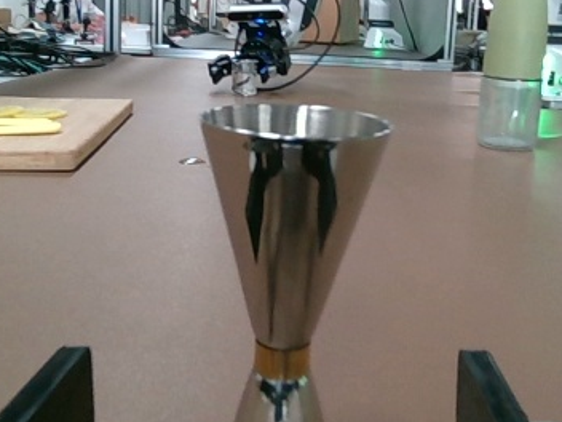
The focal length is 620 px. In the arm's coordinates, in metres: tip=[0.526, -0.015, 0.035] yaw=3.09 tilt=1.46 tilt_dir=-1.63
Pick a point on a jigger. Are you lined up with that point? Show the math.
Jigger: at (296, 167)
Spot straight below the gripper: (277, 365)
Error right in the picture ≈ 0.004 m
Error up in the picture ≈ -0.018 m (as if seen from straight overhead; perspective puts the point's pixel above the landing spot)
Picture right, in the arm's axes = (cos(yaw), sin(yaw)) = (cos(3.09), sin(3.09)) = (-0.999, 0.052)
Picture up, in the arm's axes = (-sin(yaw), cos(yaw)) = (-0.052, -0.999)
Move = error right × picture right + error up × picture up = 0.004 × (-0.999, 0.052) + (-0.018) × (-0.052, -0.999) = (-0.003, 0.018) m
Goal = tip + move = (0.526, -0.015) + (-0.003, 0.018) = (0.523, 0.003) m
Length of the move = √((-0.003)² + 0.018²) = 0.018 m
Lined up (within 0.02 m)? 0.018 < 0.02, so yes
